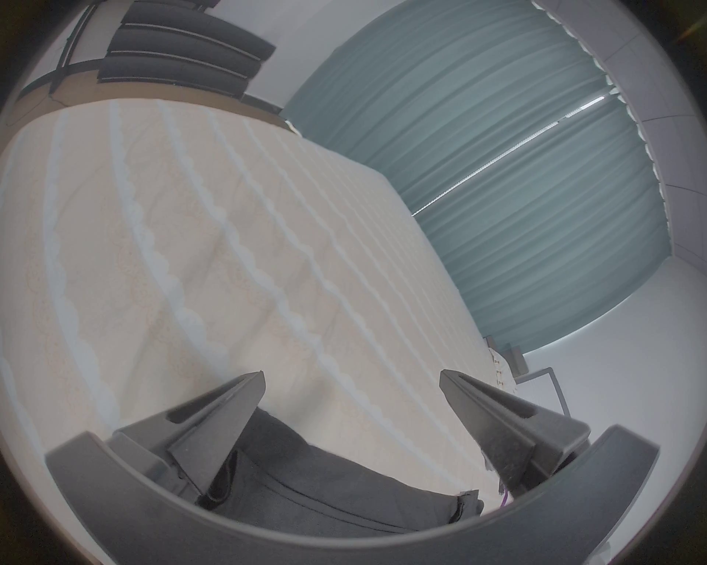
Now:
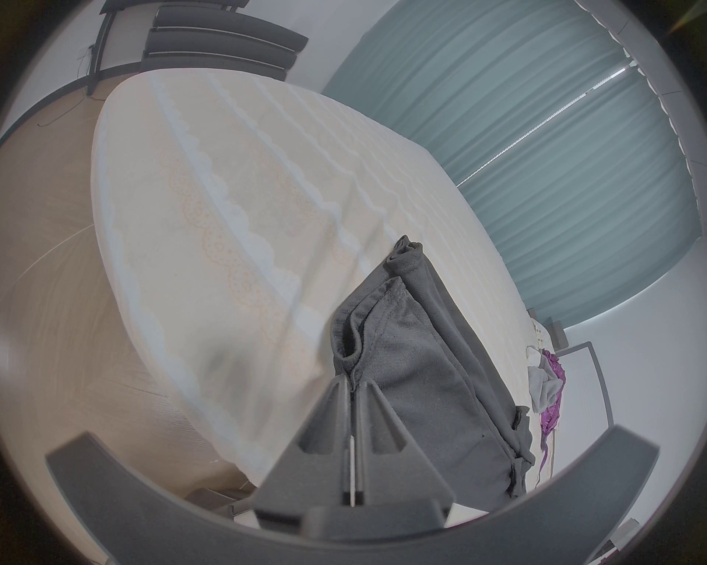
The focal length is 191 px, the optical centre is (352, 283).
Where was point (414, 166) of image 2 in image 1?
[353, 203]
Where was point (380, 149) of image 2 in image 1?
[297, 188]
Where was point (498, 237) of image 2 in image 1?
[459, 265]
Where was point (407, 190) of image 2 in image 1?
[320, 257]
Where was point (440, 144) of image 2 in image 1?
[401, 168]
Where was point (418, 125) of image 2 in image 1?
[380, 146]
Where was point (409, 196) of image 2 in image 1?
[318, 270]
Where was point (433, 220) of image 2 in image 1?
[359, 297]
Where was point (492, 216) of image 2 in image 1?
[452, 244]
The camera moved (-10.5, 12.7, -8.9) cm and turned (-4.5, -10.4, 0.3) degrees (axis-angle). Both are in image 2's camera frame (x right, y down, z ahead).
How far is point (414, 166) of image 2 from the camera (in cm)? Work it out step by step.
Same point in image 1: (353, 203)
Lens distortion: too large to triangulate
Depth by eye ≈ 50.6 cm
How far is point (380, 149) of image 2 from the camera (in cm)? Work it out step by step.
Same point in image 1: (297, 188)
Lens distortion: too large to triangulate
Depth by eye ≈ 38.0 cm
